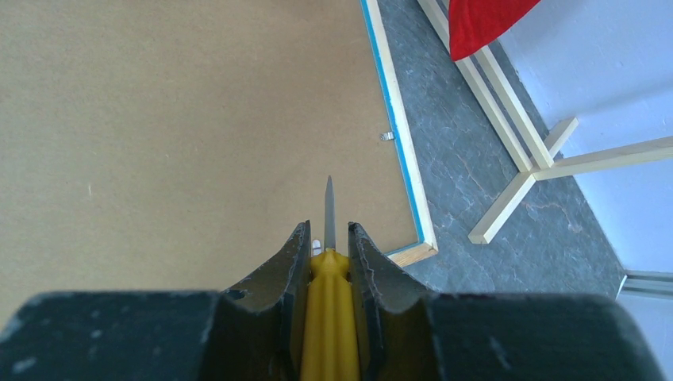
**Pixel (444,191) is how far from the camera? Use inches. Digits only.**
15.4

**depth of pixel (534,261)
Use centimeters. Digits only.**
44.7

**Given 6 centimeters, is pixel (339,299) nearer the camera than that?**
No.

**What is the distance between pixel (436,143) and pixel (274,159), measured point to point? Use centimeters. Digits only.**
19.9

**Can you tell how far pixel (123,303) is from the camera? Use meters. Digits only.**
0.033

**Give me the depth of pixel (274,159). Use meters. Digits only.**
0.298

